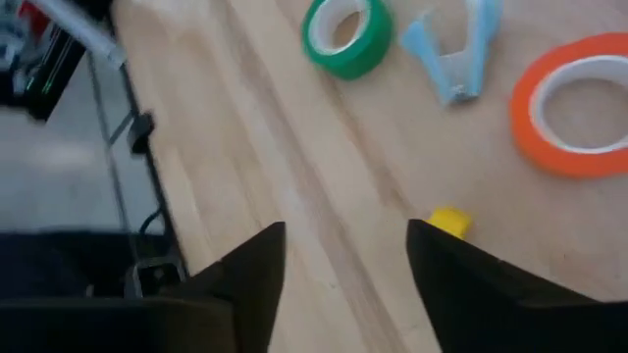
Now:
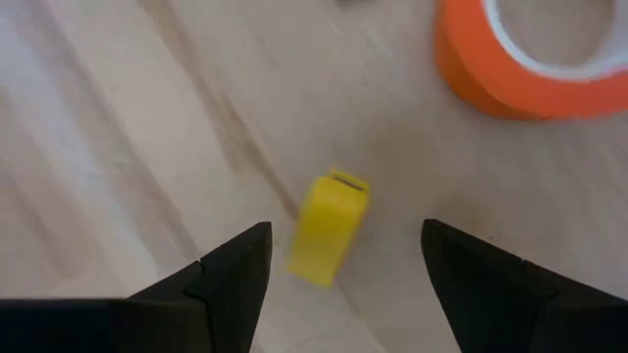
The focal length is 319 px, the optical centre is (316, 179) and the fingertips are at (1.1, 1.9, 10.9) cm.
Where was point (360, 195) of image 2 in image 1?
[464, 219]
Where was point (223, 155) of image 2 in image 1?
[378, 197]
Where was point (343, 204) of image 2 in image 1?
[453, 222]
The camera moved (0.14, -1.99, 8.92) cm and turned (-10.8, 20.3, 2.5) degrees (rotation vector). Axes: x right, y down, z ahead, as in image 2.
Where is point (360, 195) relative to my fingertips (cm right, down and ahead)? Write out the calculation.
Same point in image 1: (464, 219)
Lens distortion: small
With the camera's turn undone = (464, 219) rotated by (10.8, -20.3, -2.5) degrees = (341, 154)
Parallax in y = 154 - 195 = -41 px
Pixels from centre = 154 - 179 = -25 px
Depth = (focal length * move down - pixels from centre * move ahead) / parallax = (319 * (-1.99) - (-25) * 8.92) / (-41) = (-634.81 - (-223)) / (-41) = -411.81 / (-41) = 10.0 cm
Right of the camera = (x - centre x) * depth / focal length = (360 - 316) * 10.0 / 319 = 1.4 cm
Down from the camera = (y - centre y) * depth / focal length = (195 - 179) * 10.0 / 319 = 0.5 cm
Offset = (right, down, depth) - fingertips = (1.4, 0.5, 10.0) - (1.1, 1.9, 10.9) = (0.3, -1.4, -0.9) cm
If I closed now, would that point be between the fingertips? maybe
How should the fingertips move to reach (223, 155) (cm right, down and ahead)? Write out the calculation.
Same point in image 1: (378, 197)
Lens distortion: small
With the camera's turn undone = (378, 197) rotated by (10.8, -20.3, -2.5) degrees = (263, 136)
Parallax in x = 263 - 223 = 40 px
Pixels from centre = 263 - 316 = -53 px
Depth = (focal length * move right - pixels from centre * move ahead) / parallax = (319 * 0.14 - (-53) * 8.92) / 40 = (44.66 - (-472.76)) / 40 = 517.42 / 40 = 12.9 cm
Right of the camera = (x - centre x) * depth / focal length = (223 - 316) * 12.9 / 319 = -3.8 cm
Down from the camera = (y - centre y) * depth / focal length = (155 - 179) * 12.9 / 319 = -1.0 cm
Offset = (right, down, depth) - fingertips = (-3.8, -1.0, 12.9) - (1.1, 1.9, 10.9) = (-4.9, -2.9, 2.0) cm
If I closed now, would that point be between the fingertips? no
